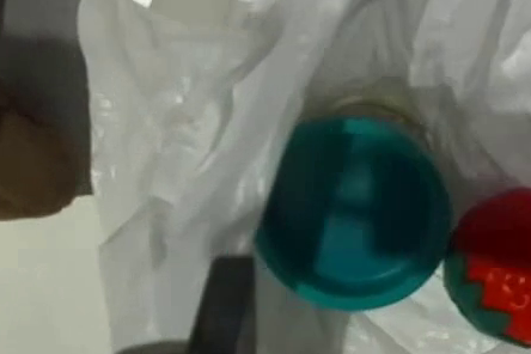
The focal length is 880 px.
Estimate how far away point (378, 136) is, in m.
0.210
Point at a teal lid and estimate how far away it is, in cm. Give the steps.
Position in the image: (353, 232)
Edges: (330, 307), (389, 124)
Apparent size = √((389 − 330)² + (307 − 124)²) = 192 px
Real size ≈ 4.9 cm
Depth = focal length × real size / apparent size = 880 × 4.9 / 192 = 22.5 cm
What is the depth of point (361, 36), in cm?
24.7
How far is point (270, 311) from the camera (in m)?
0.259
